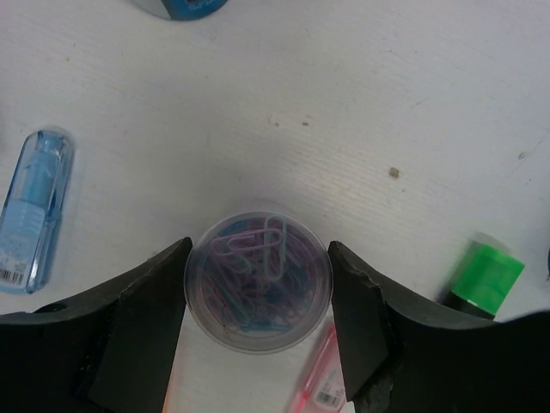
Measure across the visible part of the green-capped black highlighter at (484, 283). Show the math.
Real size ≈ 2.5 cm
Edges: (463, 271), (505, 296)
Apparent size = sqrt((505 - 463)^2 + (296 - 271)^2) = 49 px
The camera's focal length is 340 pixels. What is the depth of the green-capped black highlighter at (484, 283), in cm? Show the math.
Depth = focal length * real size / apparent size = 340 * 2.5 / 49 = 17.3 cm
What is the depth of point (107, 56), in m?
0.171
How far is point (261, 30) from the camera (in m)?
0.173
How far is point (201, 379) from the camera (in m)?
0.193
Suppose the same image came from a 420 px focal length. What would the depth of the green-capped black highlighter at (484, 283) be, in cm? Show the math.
Depth = focal length * real size / apparent size = 420 * 2.5 / 49 = 21.4 cm
